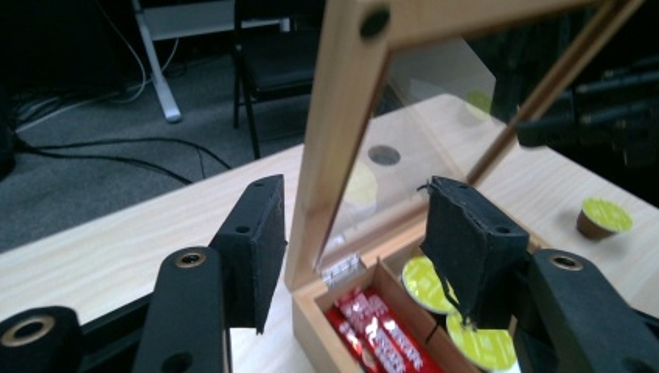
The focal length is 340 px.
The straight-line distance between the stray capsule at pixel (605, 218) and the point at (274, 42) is 122.7 cm.
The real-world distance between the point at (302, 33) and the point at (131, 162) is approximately 88.8 cm.
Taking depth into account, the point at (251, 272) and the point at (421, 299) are 22.0 cm apart.
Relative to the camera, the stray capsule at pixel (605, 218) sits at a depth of 39.4 cm.
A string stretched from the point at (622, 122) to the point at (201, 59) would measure 226.4 cm.
